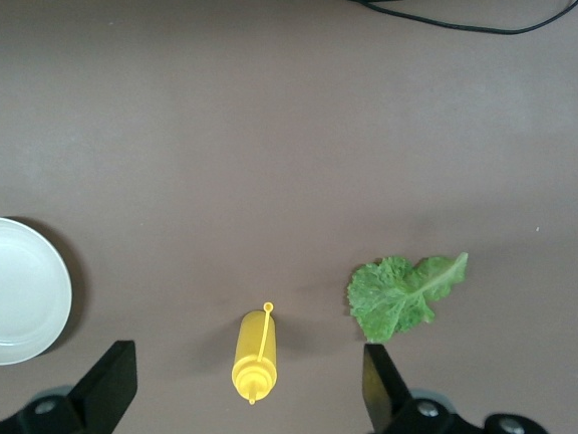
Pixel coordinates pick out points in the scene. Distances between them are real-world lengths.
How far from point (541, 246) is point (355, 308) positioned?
284mm

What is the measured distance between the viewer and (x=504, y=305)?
571 millimetres

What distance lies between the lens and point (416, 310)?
0.550 meters

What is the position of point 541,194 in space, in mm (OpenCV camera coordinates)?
(358, -32, 556)

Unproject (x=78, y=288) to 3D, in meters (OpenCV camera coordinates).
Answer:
(-0.290, 0.099, 0.527)

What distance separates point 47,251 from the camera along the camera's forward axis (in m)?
0.503

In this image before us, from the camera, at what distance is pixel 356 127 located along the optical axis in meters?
0.528

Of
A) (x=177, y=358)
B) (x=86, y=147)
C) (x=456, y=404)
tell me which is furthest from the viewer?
(x=456, y=404)

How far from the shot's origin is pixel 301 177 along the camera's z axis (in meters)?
0.530

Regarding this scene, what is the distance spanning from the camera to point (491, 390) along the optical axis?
0.585 m

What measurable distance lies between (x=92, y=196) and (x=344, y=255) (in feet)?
1.159

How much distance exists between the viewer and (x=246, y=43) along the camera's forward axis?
0.506 m

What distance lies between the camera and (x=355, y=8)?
510mm

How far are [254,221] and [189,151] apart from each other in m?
0.129

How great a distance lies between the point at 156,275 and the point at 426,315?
0.382m

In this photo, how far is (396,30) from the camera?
517mm

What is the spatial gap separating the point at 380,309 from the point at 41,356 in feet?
1.572

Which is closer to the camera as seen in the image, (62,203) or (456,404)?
(62,203)

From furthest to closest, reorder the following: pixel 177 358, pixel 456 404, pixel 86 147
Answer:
pixel 456 404, pixel 177 358, pixel 86 147

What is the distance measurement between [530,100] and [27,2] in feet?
2.242

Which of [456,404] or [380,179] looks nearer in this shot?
[380,179]

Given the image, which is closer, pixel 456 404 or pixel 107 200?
pixel 107 200

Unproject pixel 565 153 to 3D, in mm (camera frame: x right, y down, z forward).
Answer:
(390, -90, 552)
